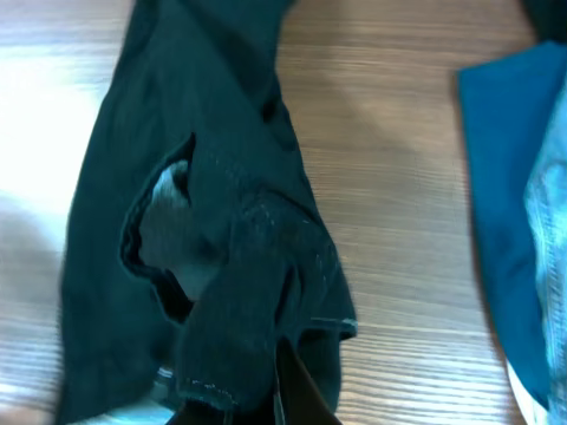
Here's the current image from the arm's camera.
the point at [476, 262] camera range (inches): 14.9
the point at [478, 191] / the point at [129, 273] distance (inches): 13.4
the point at [474, 254] depth (inches): 14.9
the point at [542, 381] depth (from camera) (inches): 14.3
the point at [129, 273] depth estimate (inches): 14.2
the point at [476, 262] / the point at [474, 254] distance (inches): 0.3
viewer distance to the point at [478, 191] (inches): 14.6
the point at [209, 138] camera distance (inches): 13.1
